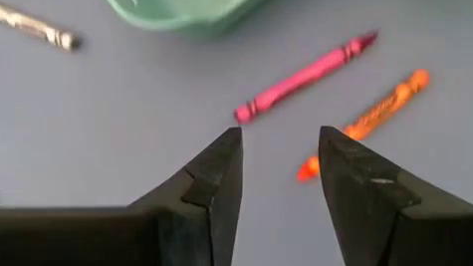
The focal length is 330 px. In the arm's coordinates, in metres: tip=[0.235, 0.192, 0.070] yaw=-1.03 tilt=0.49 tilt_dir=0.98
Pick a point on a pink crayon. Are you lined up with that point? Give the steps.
Pink crayon: at (304, 79)
Where the gripper would land: (301, 131)
Gap right in the picture: about 0.002 m
Gap up in the picture: about 0.029 m
Picture right, in the arm's axes = (cos(yaw), sin(yaw)) = (cos(-1.03), sin(-1.03)) = (0.515, -0.857)
Picture up, in the arm's axes = (-sin(yaw), cos(yaw)) = (0.857, 0.515)
Move = gap right * picture right + gap up * picture up = 0.002 * (0.515, -0.857) + 0.029 * (0.857, 0.515) = (0.026, 0.013) m
New position = tip + move = (0.235, 0.192) + (0.026, 0.013) = (0.261, 0.205) m
Distance to move = sqrt(0.026^2 + 0.013^2) = 0.029 m
Lined up (within 0.02 m)? 0.029 >= 0.02, so no
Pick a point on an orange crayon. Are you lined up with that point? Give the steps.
Orange crayon: at (365, 121)
Where the gripper would land: (301, 131)
Gap right in the picture: about 0.035 m
Gap up in the picture: about 0.006 m
Picture right, in the arm's axes = (cos(yaw), sin(yaw)) = (cos(-1.03), sin(-1.03)) = (0.515, -0.857)
Picture up, in the arm's axes = (-sin(yaw), cos(yaw)) = (0.857, 0.515)
Move = gap right * picture right + gap up * picture up = 0.035 * (0.515, -0.857) + 0.006 * (0.857, 0.515) = (0.023, -0.027) m
New position = tip + move = (0.235, 0.192) + (0.023, -0.027) = (0.258, 0.165) m
Distance to move = sqrt(0.023^2 + (-0.027)^2) = 0.035 m
Lined up (within 0.02 m)? 0.035 >= 0.02, so no
